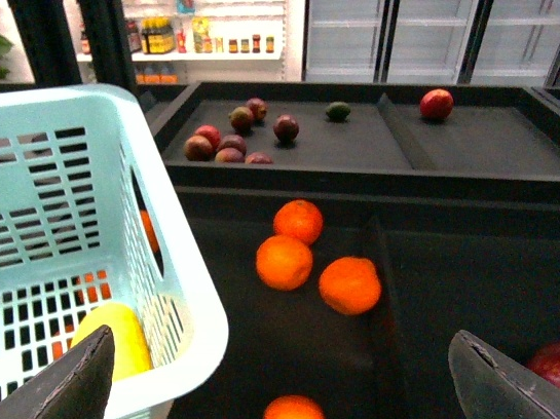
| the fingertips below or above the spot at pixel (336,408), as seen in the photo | above |
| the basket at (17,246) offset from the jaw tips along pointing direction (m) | 0.27 |
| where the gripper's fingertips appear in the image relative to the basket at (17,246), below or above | below |
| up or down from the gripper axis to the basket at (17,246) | down |
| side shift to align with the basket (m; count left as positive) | +0.24 |
